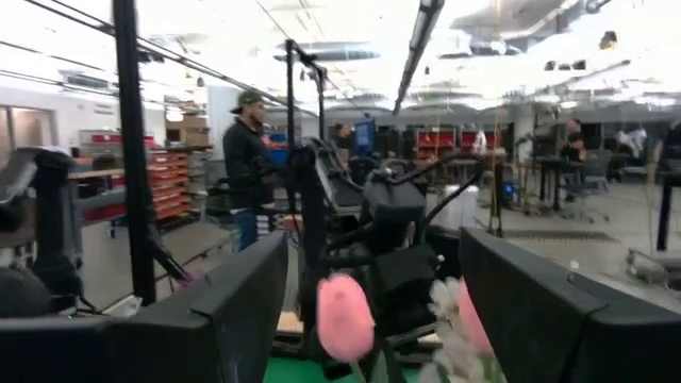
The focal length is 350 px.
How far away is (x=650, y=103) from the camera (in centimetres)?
448.8

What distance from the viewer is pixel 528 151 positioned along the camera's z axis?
5.074 meters

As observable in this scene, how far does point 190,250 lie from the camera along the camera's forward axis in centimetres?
381.2

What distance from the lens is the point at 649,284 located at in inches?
117.11

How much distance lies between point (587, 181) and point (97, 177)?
613.8 cm

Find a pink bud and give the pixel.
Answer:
(345, 317)

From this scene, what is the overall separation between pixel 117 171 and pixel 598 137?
240.63 inches

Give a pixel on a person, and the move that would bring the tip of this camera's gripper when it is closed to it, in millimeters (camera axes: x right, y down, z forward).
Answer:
(248, 154), offset (-635, -255, 2251)

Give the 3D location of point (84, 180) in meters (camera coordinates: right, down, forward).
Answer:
(-2.522, -0.087, 3.370)

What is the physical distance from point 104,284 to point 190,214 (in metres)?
2.050

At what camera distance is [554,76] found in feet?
15.866

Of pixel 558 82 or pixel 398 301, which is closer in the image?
pixel 398 301

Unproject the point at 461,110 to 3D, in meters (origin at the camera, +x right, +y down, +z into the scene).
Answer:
(1.841, -1.197, 5.192)

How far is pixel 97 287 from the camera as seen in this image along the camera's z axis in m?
2.918

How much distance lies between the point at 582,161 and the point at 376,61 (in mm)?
3253

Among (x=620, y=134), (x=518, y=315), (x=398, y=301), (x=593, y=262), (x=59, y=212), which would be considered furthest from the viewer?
(x=620, y=134)

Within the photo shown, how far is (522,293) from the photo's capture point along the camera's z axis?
0.075 m

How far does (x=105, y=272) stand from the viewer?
3232 millimetres

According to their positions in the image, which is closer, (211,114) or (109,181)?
(109,181)
